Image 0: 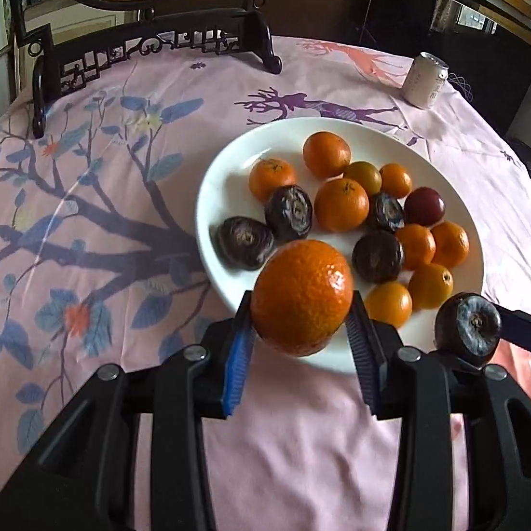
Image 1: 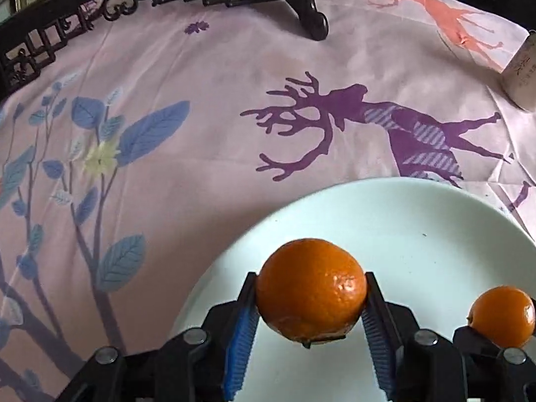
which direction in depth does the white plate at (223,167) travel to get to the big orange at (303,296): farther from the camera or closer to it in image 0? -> closer
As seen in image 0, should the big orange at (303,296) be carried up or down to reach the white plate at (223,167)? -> up
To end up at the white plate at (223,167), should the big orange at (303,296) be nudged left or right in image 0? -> left
